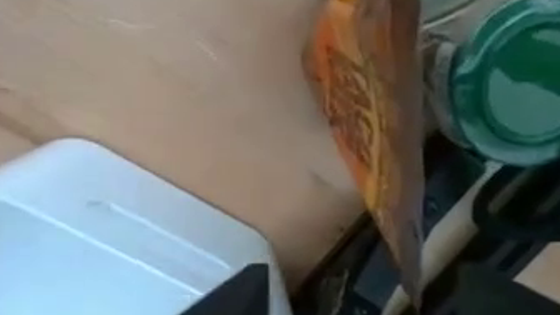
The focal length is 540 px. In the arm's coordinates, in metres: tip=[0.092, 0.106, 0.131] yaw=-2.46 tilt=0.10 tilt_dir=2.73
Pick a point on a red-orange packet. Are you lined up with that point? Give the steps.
Red-orange packet: at (369, 104)
Spot straight below the gripper: (341, 145)
Gap right in the picture ≈ 0.006 m
Gap up in the picture ≈ 0.021 m
Picture right, in the arm's axes = (cos(yaw), sin(yaw)) = (cos(-2.46), sin(-2.46)) = (-0.777, -0.630)
Picture up, in the arm's axes = (-sin(yaw), cos(yaw)) = (0.630, -0.777)
Move = gap right × picture right + gap up × picture up = 0.006 × (-0.777, -0.630) + 0.021 × (0.630, -0.777) = (0.009, -0.020) m
New position = tip + move = (0.092, 0.106) + (0.009, -0.020) = (0.101, 0.086) m
Length of the move = √(0.009² + (-0.020)²) = 0.022 m
Lined up (within 0.02 m)? 0.022 ≥ 0.02, so no
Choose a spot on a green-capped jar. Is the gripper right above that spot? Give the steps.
Green-capped jar: at (532, 70)
Spot straight below the gripper: (341, 145)
Gap right in the picture ≈ 0.042 m
Gap up in the picture ≈ 0.034 m
Picture right, in the arm's axes = (cos(yaw), sin(yaw)) = (cos(-2.46), sin(-2.46)) = (-0.777, -0.630)
Picture up, in the arm's axes = (-sin(yaw), cos(yaw)) = (0.630, -0.777)
Move = gap right × picture right + gap up × picture up = 0.042 × (-0.777, -0.630) + 0.034 × (0.630, -0.777) = (-0.011, -0.053) m
New position = tip + move = (0.092, 0.106) + (-0.011, -0.053) = (0.081, 0.053) m
Length of the move = √((-0.011)² + (-0.053)²) = 0.054 m
Lined up (within 0.02 m)? 0.054 ≥ 0.02, so no
